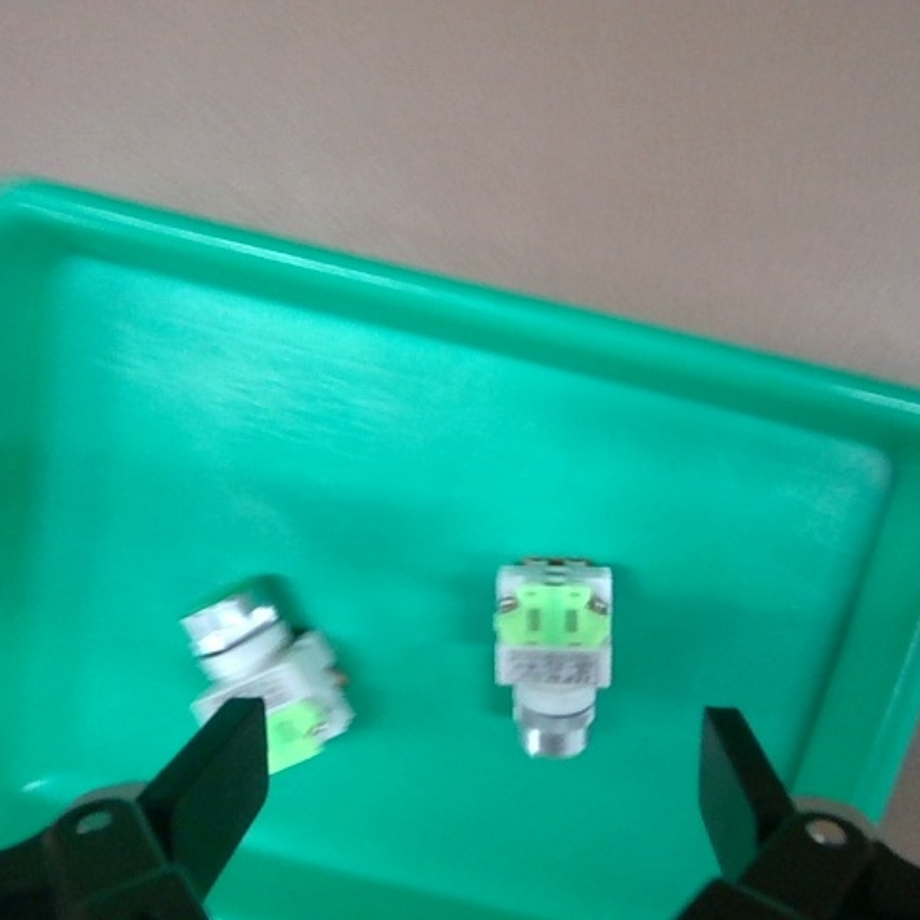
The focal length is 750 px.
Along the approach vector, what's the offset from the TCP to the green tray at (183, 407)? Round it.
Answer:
about 10 centimeters
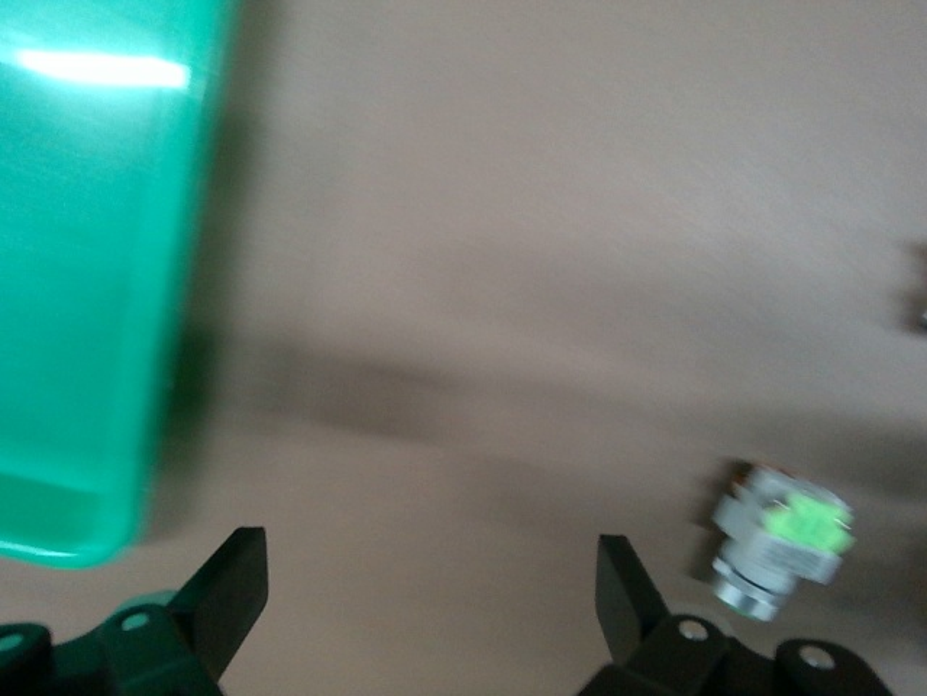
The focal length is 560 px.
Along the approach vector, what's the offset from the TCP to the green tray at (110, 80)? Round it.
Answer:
about 4 centimeters
